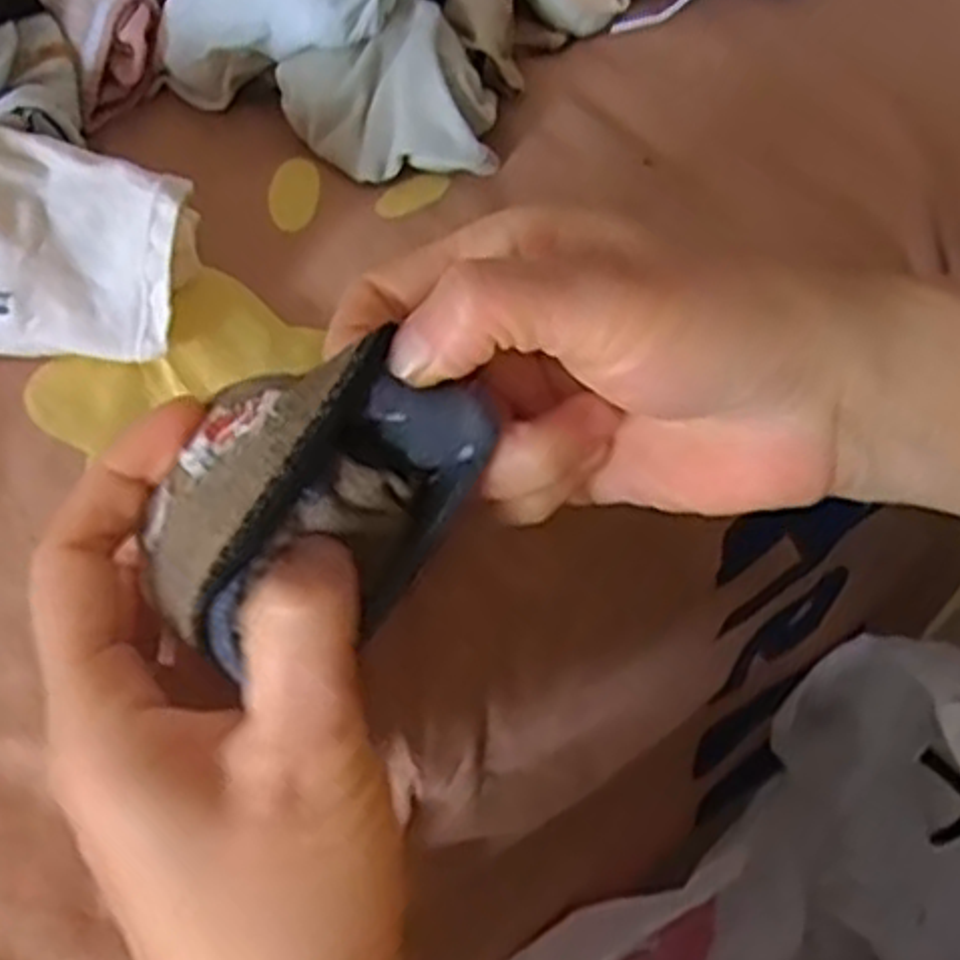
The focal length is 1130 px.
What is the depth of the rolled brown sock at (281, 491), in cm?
24.3
